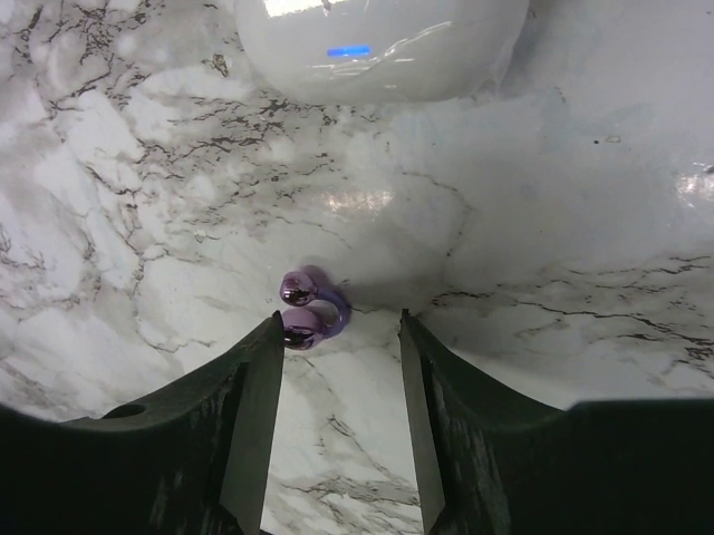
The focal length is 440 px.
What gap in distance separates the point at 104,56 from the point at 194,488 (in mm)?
154

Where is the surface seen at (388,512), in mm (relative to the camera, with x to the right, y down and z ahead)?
(14, 119, 213)

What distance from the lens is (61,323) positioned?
0.899 ft

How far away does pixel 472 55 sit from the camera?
0.085 m

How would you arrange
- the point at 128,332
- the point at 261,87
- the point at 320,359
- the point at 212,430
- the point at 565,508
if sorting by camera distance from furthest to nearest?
the point at 128,332, the point at 320,359, the point at 261,87, the point at 212,430, the point at 565,508

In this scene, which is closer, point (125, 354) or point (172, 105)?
point (172, 105)

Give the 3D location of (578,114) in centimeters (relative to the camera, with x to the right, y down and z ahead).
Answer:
(5.0, -3.6, 10.0)

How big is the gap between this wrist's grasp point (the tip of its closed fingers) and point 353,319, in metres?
0.013

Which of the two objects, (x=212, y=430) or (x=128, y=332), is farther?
(x=128, y=332)

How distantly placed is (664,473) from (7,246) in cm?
32.6

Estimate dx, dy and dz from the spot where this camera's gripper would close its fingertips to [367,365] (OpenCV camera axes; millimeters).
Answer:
(9, 17, 21)

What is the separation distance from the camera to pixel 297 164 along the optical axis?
0.140 metres

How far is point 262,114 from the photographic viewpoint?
137 millimetres

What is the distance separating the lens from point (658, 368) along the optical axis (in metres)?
0.120

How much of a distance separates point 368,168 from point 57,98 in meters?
0.139

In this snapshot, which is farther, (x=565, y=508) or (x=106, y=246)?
(x=106, y=246)

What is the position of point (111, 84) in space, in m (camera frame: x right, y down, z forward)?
(-0.092, -0.068, 0.159)

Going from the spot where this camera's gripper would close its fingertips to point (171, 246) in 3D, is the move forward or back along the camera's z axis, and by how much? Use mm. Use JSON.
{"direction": "forward", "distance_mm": 40}

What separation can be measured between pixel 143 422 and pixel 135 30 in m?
0.135

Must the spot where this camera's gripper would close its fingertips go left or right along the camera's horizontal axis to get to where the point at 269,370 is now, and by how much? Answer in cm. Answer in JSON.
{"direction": "left", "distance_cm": 2.0}

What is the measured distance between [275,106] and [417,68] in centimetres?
6.0

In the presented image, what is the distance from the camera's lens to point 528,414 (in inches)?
2.72

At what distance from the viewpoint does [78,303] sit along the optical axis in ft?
0.827

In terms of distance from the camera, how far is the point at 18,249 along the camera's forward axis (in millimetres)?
252

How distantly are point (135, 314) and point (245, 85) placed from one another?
0.149 metres

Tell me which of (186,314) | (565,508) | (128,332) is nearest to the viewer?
(565,508)

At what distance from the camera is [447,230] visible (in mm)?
128
